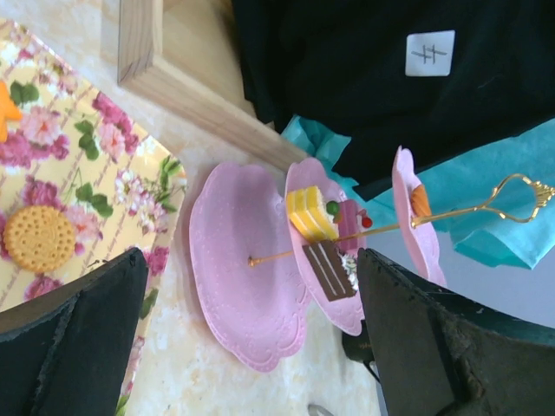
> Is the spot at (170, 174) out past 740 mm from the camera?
No.
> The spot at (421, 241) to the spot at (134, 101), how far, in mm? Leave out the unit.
334
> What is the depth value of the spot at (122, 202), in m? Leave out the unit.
0.330
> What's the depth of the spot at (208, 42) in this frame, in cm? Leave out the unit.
52.1
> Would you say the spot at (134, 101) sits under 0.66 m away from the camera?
Yes.
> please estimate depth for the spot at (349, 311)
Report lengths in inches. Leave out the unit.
16.9
